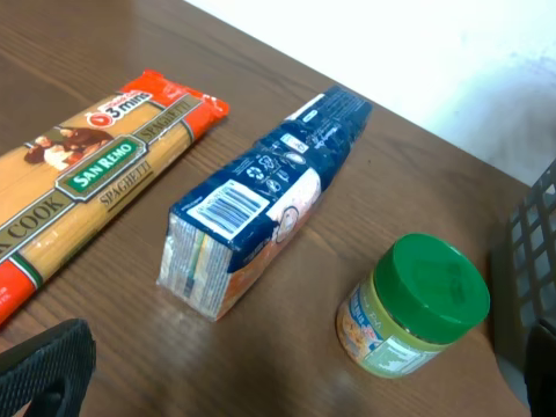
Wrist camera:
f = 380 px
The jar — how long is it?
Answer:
0.100 m
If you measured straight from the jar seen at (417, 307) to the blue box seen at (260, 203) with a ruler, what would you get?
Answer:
0.110 m
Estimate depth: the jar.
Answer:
0.211 m
